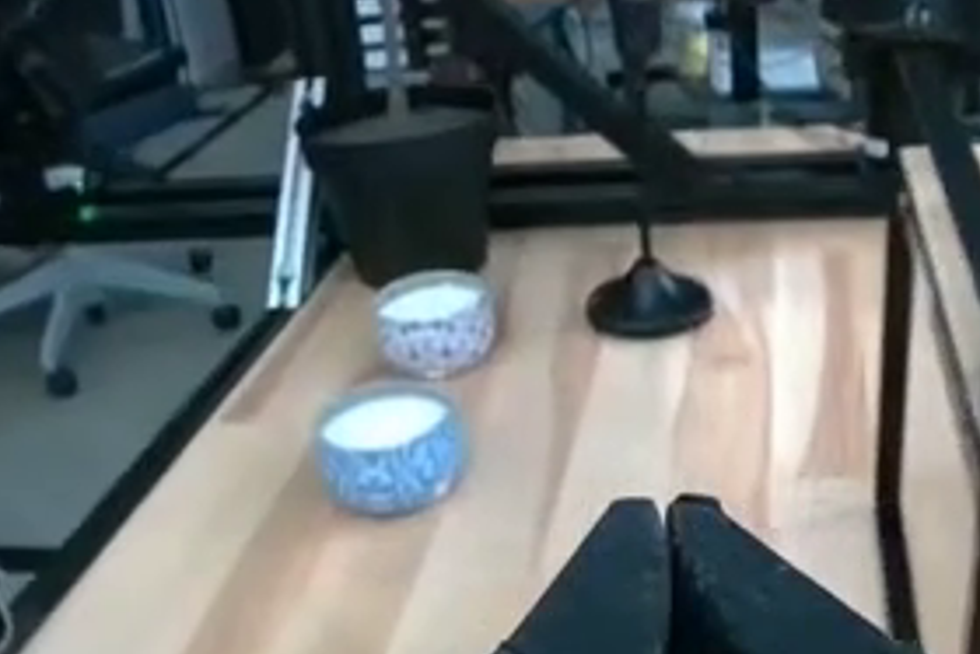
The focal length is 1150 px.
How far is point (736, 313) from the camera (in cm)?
60.8
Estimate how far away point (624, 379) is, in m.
0.560
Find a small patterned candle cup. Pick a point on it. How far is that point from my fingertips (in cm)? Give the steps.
Where the fingertips would meet: at (684, 563), depth: about 10.9 cm
Small patterned candle cup: at (435, 306), depth: about 57.7 cm
Ahead = object depth - fingertip depth = 57.7 - 10.9 = 46.8 cm
Right of the fingertips: about -8.0 cm
Down from the fingertips: about -5.0 cm
Total distance = sqrt(ahead^2 + right^2 + down^2) = sqrt(46.8^2 + (-8.0)^2 + (-5.0)^2) = 47.7 cm
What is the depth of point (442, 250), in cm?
66.9
